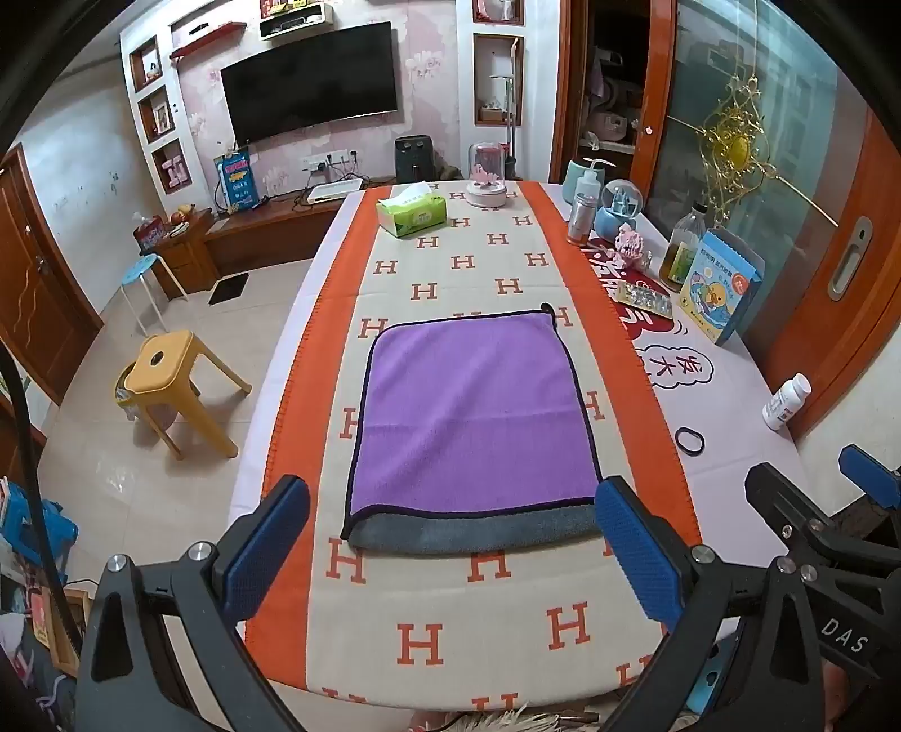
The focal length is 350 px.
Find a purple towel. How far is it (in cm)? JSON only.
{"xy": [473, 420], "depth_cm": 42.2}
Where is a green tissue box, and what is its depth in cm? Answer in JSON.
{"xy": [401, 219], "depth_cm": 68.5}
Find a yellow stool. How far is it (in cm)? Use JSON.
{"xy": [161, 374], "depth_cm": 89.6}
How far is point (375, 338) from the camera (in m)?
0.516
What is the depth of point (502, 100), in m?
1.533
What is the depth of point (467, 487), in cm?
37.1
